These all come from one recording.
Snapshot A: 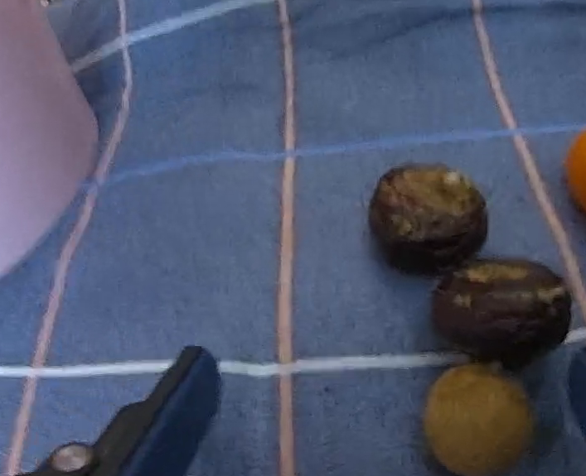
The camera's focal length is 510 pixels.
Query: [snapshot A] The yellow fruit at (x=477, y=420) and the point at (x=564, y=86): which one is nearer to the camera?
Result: the yellow fruit at (x=477, y=420)
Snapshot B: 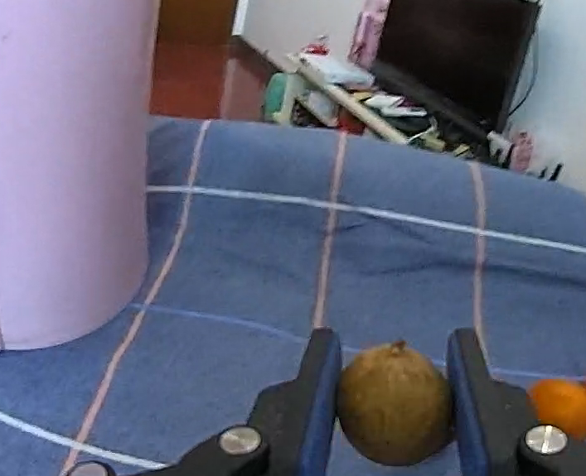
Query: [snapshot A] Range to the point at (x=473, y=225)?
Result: ~14 cm
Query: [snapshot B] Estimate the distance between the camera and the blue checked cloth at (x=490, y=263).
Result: ~29 cm
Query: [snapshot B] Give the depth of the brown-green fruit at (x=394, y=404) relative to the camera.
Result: ~10 cm
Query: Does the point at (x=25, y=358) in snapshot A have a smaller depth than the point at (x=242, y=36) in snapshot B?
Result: yes
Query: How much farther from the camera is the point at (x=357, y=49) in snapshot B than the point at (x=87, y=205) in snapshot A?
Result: 203 cm
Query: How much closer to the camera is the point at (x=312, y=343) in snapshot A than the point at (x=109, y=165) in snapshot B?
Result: 7 cm
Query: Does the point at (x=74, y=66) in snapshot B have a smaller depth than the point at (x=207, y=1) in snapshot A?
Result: yes
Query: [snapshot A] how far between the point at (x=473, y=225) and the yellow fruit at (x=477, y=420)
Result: ~6 cm
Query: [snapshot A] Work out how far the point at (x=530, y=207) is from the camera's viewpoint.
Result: ~16 cm
